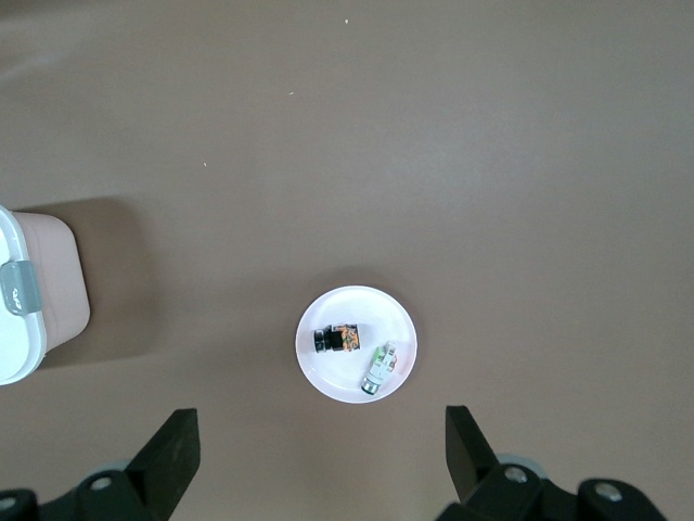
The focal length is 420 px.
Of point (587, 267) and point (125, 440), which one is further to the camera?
point (125, 440)

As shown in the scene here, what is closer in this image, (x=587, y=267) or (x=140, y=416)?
(x=587, y=267)

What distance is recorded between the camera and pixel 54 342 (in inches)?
22.47

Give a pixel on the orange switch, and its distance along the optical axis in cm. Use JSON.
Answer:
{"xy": [337, 340], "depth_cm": 63.0}

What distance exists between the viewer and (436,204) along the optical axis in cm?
62.8

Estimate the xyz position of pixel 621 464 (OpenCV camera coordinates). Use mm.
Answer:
(432, 320, 659)

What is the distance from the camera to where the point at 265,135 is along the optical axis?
24.71 inches

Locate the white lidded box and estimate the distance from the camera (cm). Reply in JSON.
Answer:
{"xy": [33, 299], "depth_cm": 51.3}

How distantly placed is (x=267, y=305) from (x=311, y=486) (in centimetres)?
31.1

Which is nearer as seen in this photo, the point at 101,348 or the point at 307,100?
the point at 307,100

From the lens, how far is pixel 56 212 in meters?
0.65

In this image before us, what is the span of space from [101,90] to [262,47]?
0.840ft

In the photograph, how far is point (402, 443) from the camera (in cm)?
67.1

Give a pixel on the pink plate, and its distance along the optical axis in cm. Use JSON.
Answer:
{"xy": [326, 375], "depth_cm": 65.9}

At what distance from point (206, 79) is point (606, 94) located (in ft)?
1.92

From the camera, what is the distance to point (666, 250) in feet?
2.04

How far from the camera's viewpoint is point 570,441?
25.95 inches

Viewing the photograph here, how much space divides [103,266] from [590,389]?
0.79 metres

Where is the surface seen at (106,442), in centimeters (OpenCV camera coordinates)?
(-40.4, 30.0, 69.2)

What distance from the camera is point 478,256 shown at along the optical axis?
63.4 cm
